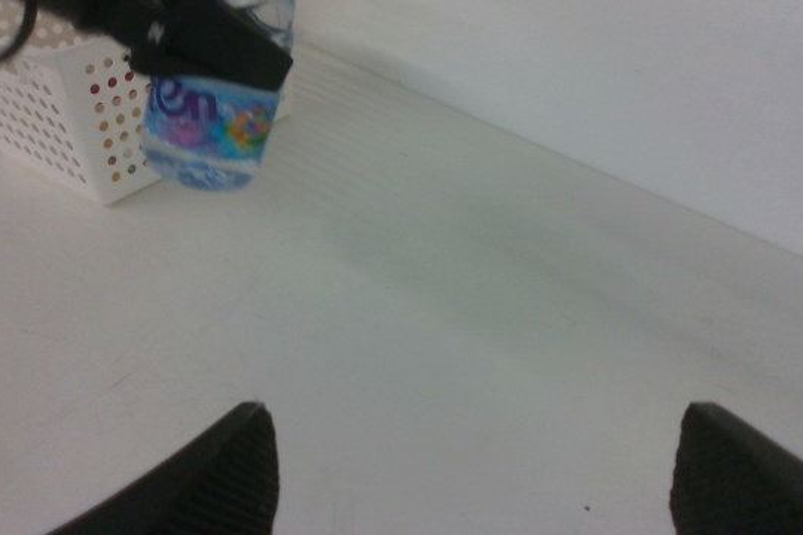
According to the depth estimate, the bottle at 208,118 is 327 millimetres from the camera.
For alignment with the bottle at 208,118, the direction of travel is left.
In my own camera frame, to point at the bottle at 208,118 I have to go up.
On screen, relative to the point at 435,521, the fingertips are higher.
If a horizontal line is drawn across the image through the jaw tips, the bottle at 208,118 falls above it.
